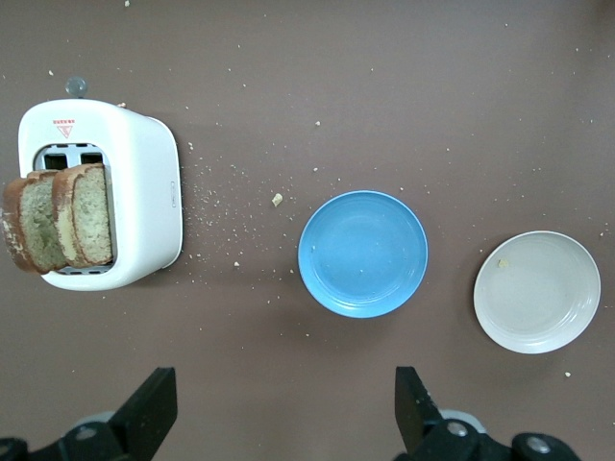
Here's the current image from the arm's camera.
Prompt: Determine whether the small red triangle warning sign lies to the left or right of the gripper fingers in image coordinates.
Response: Left

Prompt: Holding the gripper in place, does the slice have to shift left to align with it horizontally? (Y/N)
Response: N

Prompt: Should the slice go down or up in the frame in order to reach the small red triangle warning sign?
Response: Up

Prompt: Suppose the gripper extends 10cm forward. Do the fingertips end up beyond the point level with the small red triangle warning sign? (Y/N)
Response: N

